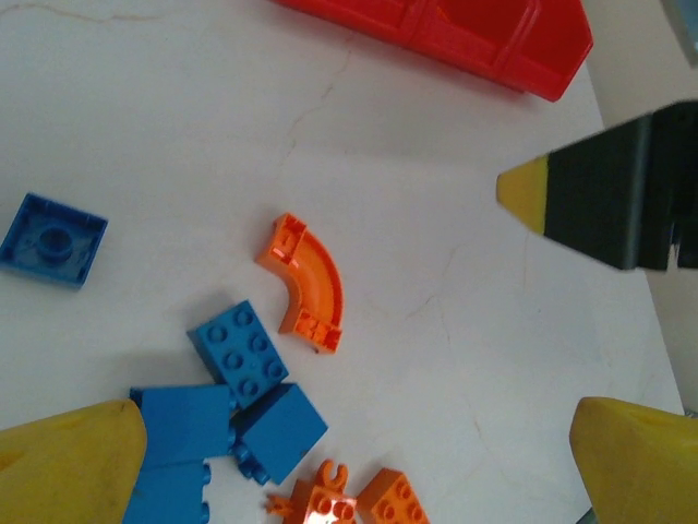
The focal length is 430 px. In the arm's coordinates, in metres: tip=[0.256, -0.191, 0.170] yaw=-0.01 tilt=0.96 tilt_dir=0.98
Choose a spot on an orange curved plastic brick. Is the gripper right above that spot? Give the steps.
Orange curved plastic brick: at (295, 255)
Where the gripper would land: (186, 410)
Error right in the image ≈ 0.058 m
Error up in the image ≈ 0.085 m
Image right, in the arm's axes = (cos(yaw), sin(yaw)) = (cos(-0.01), sin(-0.01)) = (1.000, -0.010)
Image up, in the arm's axes = (-sin(yaw), cos(yaw)) = (0.010, 1.000)
Move = error right × image right + error up × image up = 0.058 × (1.000, -0.010) + 0.085 × (0.010, 1.000) = (0.059, 0.084) m
New position = tip + move = (0.256, -0.191) + (0.059, 0.084) = (0.315, -0.107) m
Length of the move = √(0.059² + 0.084²) = 0.103 m
Lined up (within 0.02 m)? 0.103 ≥ 0.02, so no
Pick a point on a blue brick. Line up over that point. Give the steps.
Blue brick: at (51, 240)
Where the gripper would land: (186, 410)
Error right in the image ≈ -0.061 m
Error up in the image ≈ 0.070 m
Image right, in the arm's axes = (cos(yaw), sin(yaw)) = (cos(-0.01), sin(-0.01)) = (1.000, -0.010)
Image up, in the arm's axes = (-sin(yaw), cos(yaw)) = (0.010, 1.000)
Move = error right × image right + error up × image up = -0.061 × (1.000, -0.010) + 0.070 × (0.010, 1.000) = (-0.060, 0.071) m
New position = tip + move = (0.256, -0.191) + (-0.060, 0.071) = (0.196, -0.120) m
Length of the move = √((-0.060)² + 0.071²) = 0.093 m
Already lined up (within 0.02 m)? 0.093 ≥ 0.02, so no
